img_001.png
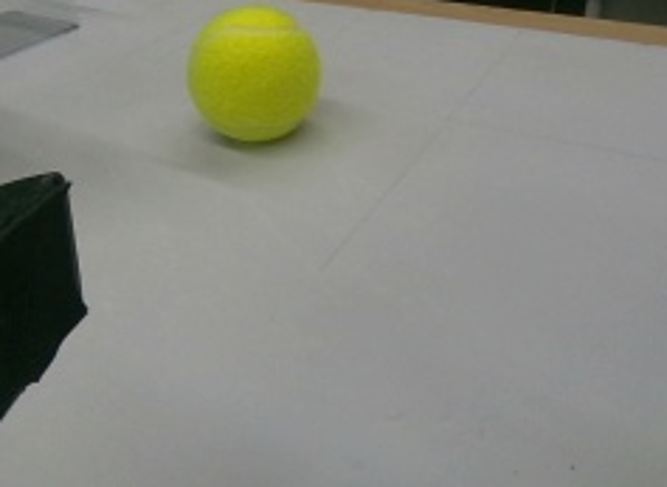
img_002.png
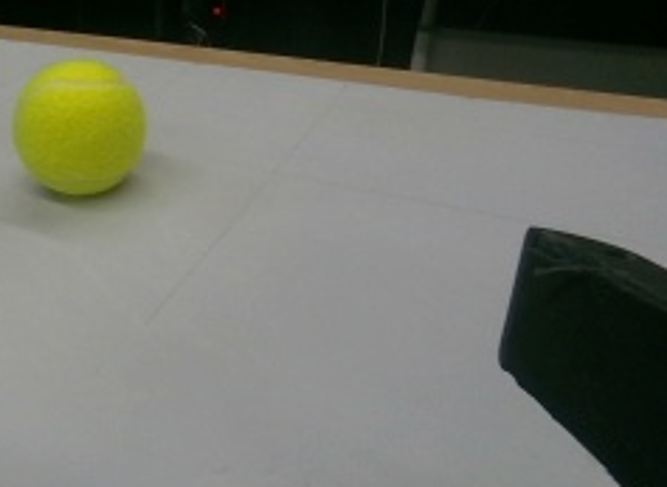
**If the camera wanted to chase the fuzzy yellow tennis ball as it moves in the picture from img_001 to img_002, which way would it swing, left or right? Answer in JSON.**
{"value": "left"}

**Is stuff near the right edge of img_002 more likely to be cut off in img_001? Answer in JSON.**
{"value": "yes"}

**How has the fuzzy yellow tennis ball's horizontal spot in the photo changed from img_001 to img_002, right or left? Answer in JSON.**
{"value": "left"}

